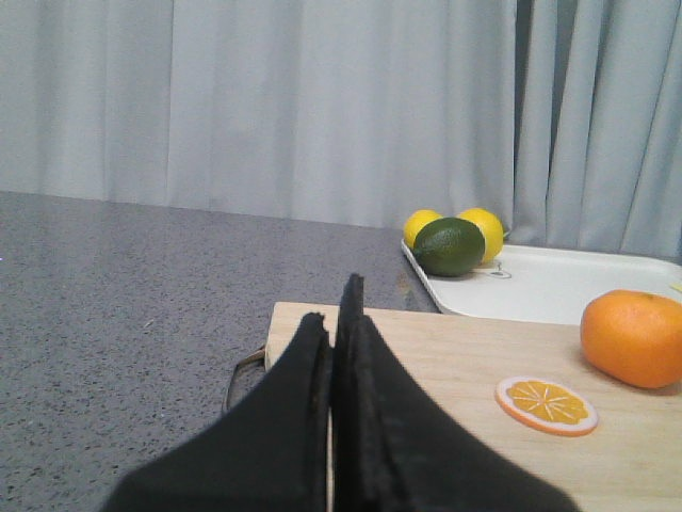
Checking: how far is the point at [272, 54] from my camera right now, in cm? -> Roughly 71.4 centimeters.
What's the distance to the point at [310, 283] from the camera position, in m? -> Roughly 0.522 meters.
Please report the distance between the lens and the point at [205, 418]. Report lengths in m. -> That's 0.290 meters.
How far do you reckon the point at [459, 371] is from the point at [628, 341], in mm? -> Roughly 109 millimeters.
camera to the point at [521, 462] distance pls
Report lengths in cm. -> About 26.0 centimeters from the camera.
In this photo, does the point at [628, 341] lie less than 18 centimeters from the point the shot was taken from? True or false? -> False.
